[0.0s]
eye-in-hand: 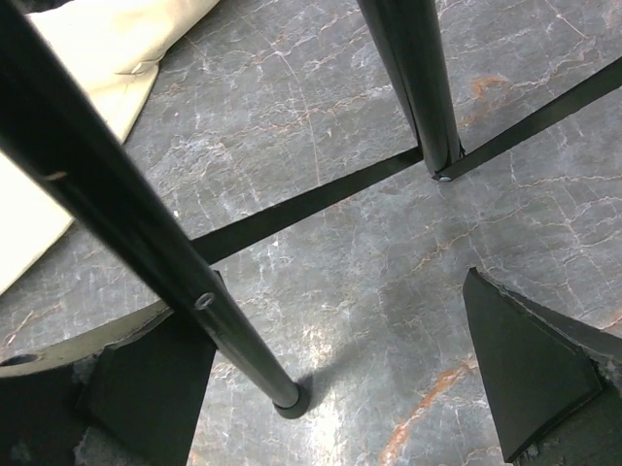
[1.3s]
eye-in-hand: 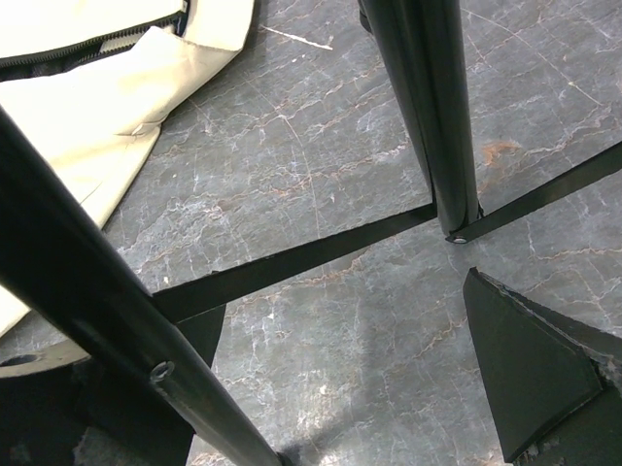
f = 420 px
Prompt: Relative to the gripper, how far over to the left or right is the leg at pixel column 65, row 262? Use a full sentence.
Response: Laterally, the leg at pixel column 65, row 262 lies away from the gripper tips by 4.0 centimetres left.

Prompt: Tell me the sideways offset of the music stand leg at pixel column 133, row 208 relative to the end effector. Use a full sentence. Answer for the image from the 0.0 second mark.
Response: The left/right gap between the gripper fingers and the music stand leg at pixel column 133, row 208 measures 3.5 centimetres left.

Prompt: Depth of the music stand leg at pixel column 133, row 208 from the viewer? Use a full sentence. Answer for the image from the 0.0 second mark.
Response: The camera is separated from the music stand leg at pixel column 133, row 208 by 7.0 centimetres.

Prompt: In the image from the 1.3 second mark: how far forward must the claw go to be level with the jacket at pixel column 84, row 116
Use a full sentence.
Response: Along where the gripper points, the separation between its tips and the jacket at pixel column 84, row 116 is 16.1 centimetres.

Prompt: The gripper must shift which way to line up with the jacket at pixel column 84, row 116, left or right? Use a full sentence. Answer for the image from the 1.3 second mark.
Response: With the gripper as reference, the jacket at pixel column 84, row 116 sits to the left.

